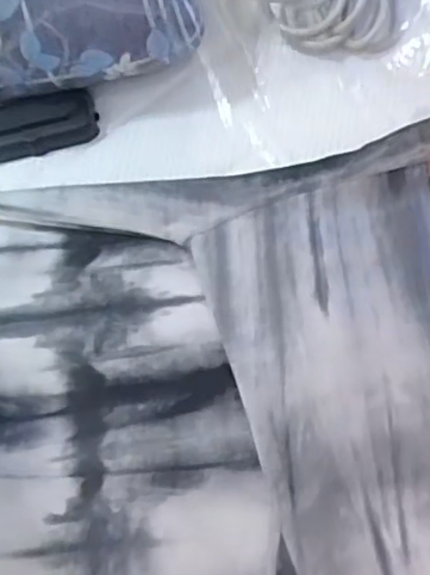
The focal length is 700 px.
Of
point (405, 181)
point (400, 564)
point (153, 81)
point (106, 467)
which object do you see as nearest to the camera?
point (400, 564)

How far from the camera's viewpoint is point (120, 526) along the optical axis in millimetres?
499

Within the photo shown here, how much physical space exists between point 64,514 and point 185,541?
90 millimetres

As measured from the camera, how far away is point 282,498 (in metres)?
0.468

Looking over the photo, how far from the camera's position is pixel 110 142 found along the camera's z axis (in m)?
0.664

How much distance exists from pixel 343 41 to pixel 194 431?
1.240ft

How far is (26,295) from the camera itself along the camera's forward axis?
0.585 m

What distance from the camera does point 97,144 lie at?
66.2cm

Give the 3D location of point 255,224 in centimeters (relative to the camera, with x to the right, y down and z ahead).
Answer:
(3.3, -5.0, 56.6)

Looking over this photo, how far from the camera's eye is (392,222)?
555 mm

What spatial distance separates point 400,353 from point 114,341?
222mm

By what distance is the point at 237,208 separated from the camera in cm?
58.0

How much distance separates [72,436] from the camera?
53.3cm

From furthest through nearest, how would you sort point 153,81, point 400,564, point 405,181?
point 153,81 > point 405,181 > point 400,564

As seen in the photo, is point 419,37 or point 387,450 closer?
point 387,450

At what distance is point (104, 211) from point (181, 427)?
0.626 feet

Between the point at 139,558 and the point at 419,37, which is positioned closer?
the point at 139,558

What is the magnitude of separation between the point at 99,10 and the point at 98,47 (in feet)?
0.099

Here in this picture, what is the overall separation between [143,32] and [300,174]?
0.172 m

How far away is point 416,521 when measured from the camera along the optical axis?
1.503 feet

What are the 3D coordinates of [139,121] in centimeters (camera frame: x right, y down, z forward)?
(-6.8, -15.3, 66.0)

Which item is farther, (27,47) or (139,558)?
(27,47)

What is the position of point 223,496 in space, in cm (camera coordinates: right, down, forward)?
(0.6, 14.8, 49.7)
